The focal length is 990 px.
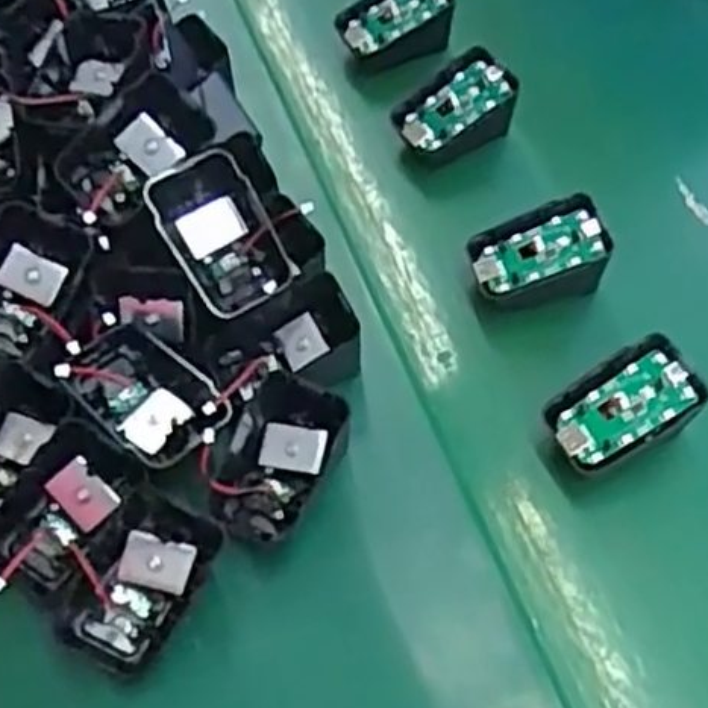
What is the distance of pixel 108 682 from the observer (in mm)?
401

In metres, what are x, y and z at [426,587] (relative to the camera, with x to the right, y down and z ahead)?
(0.031, 0.098, 0.415)

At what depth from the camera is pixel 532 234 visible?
0.50 metres

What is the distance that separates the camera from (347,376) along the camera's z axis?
473 mm

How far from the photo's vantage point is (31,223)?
460 mm

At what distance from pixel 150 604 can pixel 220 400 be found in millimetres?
88

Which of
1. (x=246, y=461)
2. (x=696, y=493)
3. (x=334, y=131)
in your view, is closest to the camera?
(x=246, y=461)

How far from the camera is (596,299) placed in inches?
20.17

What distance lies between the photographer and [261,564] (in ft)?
1.37

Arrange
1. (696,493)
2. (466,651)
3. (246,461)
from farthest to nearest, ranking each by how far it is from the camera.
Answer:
(696,493)
(246,461)
(466,651)

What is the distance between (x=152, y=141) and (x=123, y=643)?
0.745 ft

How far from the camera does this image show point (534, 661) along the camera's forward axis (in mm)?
396

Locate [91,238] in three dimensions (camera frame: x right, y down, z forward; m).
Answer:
(-0.118, -0.052, 0.466)

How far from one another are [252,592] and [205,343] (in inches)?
4.52

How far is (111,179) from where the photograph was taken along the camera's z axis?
475 mm

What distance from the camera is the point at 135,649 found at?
1.346ft

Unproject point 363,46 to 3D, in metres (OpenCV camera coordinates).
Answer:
(0.006, -0.183, 0.594)

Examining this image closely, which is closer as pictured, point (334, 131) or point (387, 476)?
point (387, 476)

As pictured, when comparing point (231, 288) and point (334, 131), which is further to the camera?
point (334, 131)

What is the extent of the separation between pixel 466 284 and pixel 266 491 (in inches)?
6.23

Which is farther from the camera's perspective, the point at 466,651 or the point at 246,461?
the point at 246,461

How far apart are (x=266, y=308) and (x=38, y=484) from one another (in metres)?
0.12

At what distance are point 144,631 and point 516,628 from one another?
5.98 inches
